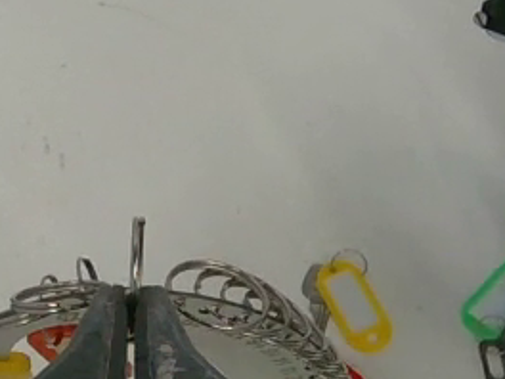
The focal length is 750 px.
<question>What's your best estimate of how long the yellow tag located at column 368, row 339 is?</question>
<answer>Best guess, 4.8 cm.</answer>
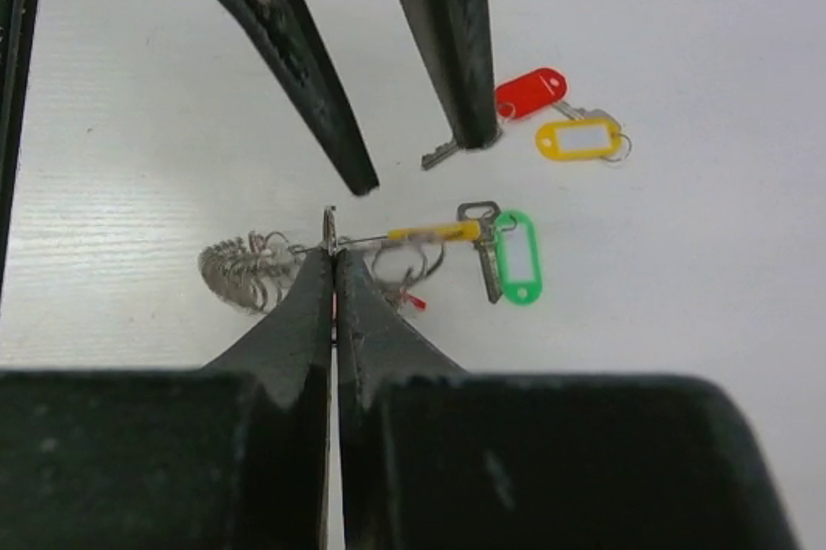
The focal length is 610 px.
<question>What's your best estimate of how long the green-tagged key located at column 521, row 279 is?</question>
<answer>Best guess, 4.8 cm.</answer>
